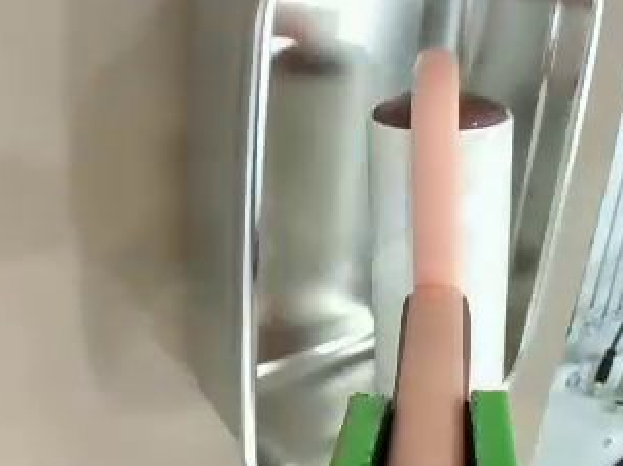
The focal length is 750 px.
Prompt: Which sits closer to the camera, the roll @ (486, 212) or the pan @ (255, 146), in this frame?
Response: The pan

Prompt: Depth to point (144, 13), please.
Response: About 20.4 cm

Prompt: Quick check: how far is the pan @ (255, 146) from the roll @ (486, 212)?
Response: About 6.9 cm

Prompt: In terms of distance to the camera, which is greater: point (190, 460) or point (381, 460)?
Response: Point (190, 460)

